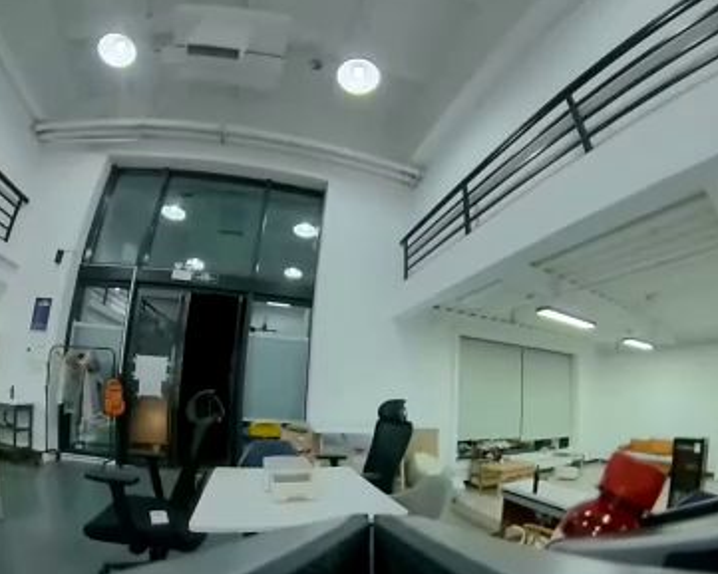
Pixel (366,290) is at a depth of 455.1 cm.
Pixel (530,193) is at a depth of 237.3 cm.
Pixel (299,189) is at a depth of 509.8 cm.
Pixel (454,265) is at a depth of 325.4 cm.
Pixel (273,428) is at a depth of 344.3 cm.
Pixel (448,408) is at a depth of 432.3 cm.
